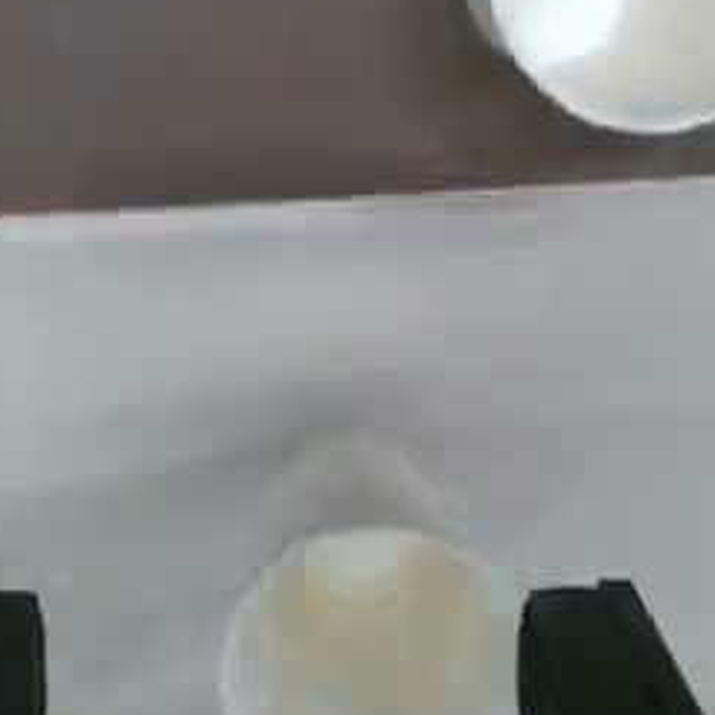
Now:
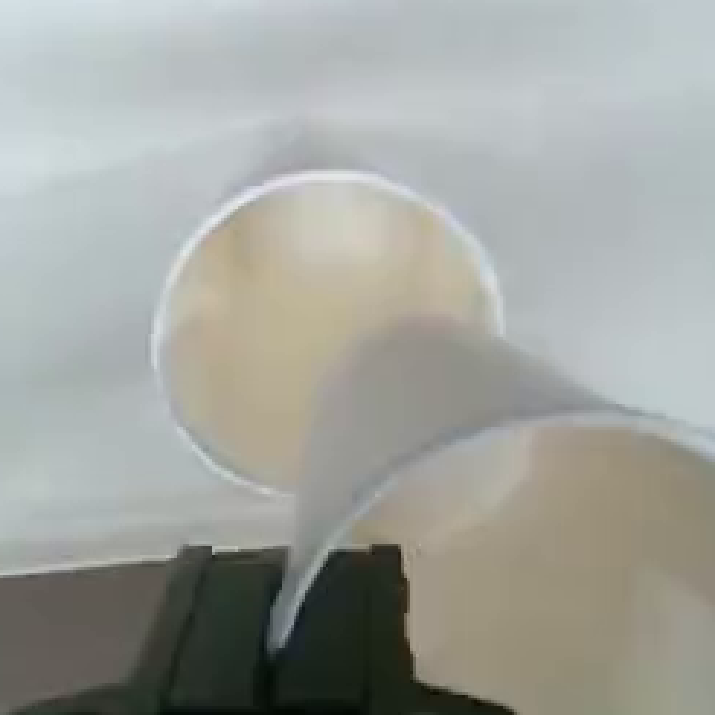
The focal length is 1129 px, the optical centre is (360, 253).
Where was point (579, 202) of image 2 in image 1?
[602, 501]
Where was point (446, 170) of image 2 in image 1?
[481, 473]
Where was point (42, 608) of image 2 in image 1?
out of view
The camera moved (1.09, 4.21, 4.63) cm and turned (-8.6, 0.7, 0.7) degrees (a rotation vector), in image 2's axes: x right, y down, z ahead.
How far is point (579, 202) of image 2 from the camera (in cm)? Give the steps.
Match in image 1: (602, 501)
Lens distortion: small
Without the rotation = (602, 501) rotated by (8.6, -0.7, -0.7) degrees = (585, 325)
Parallax in y = 325 - 202 = 123 px
Pixels from centre = 325 - 253 = 72 px
Depth = (focal length * move down - pixels from centre * move ahead) / parallax = (1129 * 4.21 - 72 * 4.63) / 123 = (4753.09 - 333.36) / 123 = 4419.73 / 123 = 35.9 cm
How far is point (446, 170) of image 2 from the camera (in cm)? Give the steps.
Match in image 1: (481, 473)
Lens distortion: small
Without the rotation = (481, 473) rotated by (8.6, -0.7, -0.7) degrees = (467, 299)
Parallax in y = 299 - 170 = 129 px
Pixels from centre = 299 - 253 = 46 px
Depth = (focal length * move down - pixels from centre * move ahead) / parallax = (1129 * 4.21 - 46 * 4.63) / 129 = (4753.09 - 212.98) / 129 = 4540.11 / 129 = 35.2 cm
